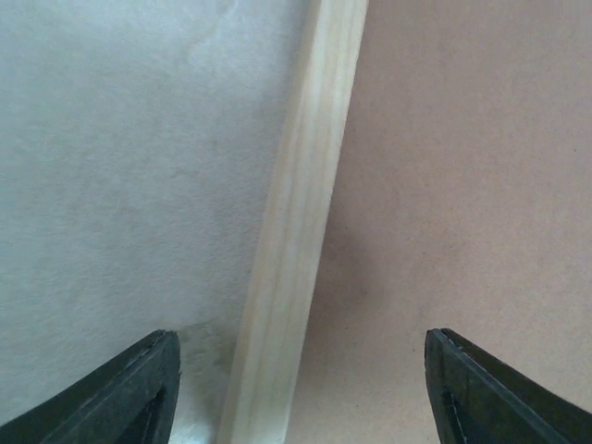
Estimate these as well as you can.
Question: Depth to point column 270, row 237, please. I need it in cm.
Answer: 10.4 cm

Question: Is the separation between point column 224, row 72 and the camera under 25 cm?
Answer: yes

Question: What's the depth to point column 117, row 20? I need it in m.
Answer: 0.101 m

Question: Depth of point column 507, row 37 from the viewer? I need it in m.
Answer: 0.151 m

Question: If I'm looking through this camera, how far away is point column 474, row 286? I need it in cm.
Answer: 13.9 cm

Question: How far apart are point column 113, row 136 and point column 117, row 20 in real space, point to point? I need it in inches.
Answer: 1.3 in

